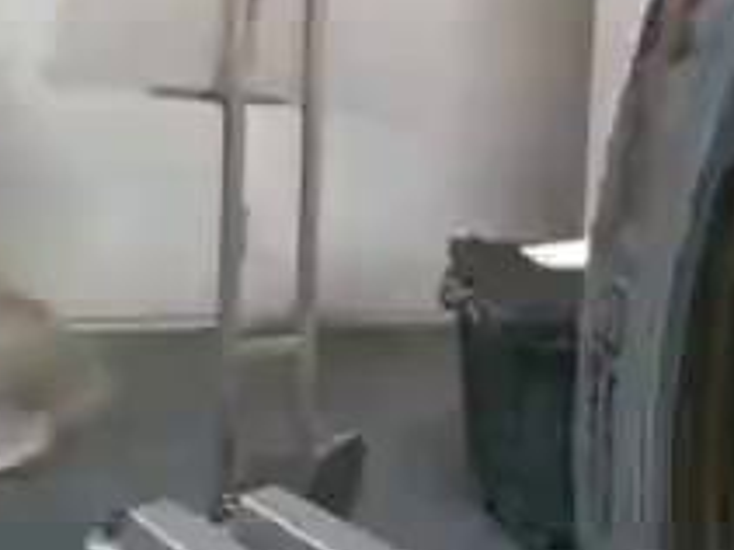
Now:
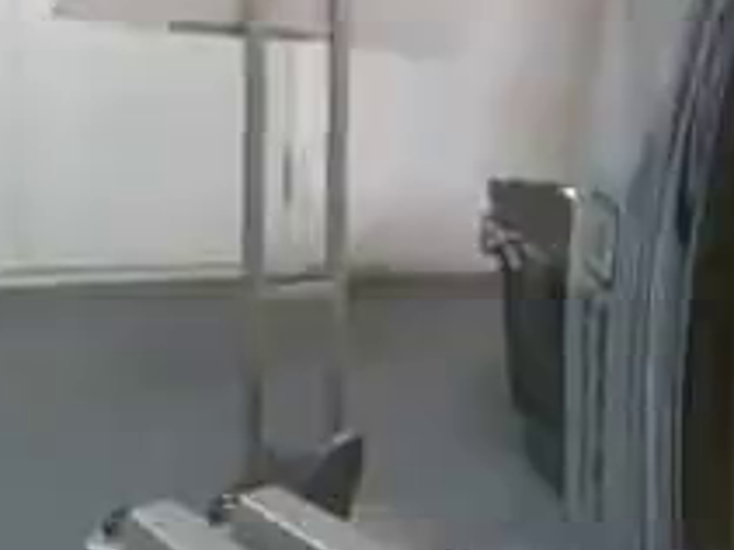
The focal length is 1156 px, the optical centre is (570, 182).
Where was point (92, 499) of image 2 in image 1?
[58, 548]
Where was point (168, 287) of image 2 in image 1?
[121, 338]
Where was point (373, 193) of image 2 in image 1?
[335, 248]
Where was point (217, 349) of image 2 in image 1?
[173, 401]
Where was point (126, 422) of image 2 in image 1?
[88, 473]
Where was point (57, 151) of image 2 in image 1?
[12, 203]
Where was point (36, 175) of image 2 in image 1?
out of view
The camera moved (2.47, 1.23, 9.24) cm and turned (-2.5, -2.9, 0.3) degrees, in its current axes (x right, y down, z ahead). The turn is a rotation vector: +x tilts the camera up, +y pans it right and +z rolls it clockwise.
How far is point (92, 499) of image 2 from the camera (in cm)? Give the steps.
In image 1: (58, 548)
Lens distortion: small
Corrected for the turn = (58, 548) rotated by (2.5, 2.9, -0.3) degrees = (134, 489)
Disparity in x = 134 − 92 = 42 px
Pixels from centre = 134 − 570 = -436 px
Depth = (focal length × move right − pixels from centre × move ahead) ÷ disparity = (1156 × 2.47 − (-436) × 9.24) ÷ 42 = (2855.32 − (-4028.64)) ÷ 42 = 6883.96 ÷ 42 = 163.9 cm
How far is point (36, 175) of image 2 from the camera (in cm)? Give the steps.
In image 1: out of view, so can't triangulate
Depth by eye ≈ 299.7 cm
